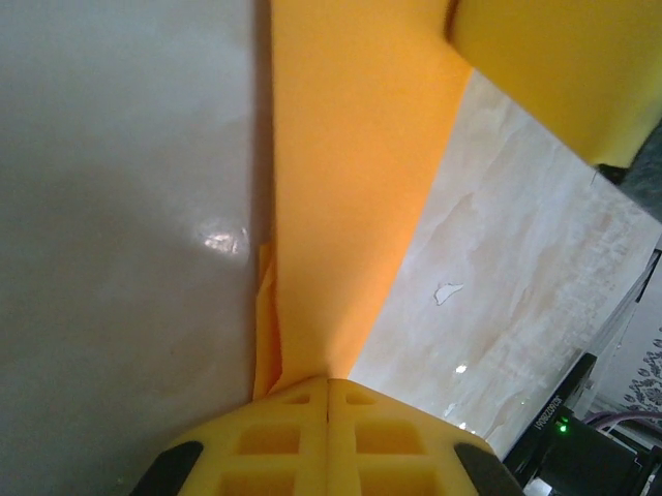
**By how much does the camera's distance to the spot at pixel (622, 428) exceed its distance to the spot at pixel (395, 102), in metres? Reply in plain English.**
Close to 0.501 metres.

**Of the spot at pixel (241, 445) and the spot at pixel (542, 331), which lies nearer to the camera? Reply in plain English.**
The closer one is the spot at pixel (241, 445).

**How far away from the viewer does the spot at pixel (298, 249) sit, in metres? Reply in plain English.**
Roughly 0.071 metres.

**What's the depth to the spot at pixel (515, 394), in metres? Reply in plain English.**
I'd say 0.245 metres.

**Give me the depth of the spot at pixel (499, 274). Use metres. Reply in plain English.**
Around 0.145 metres.

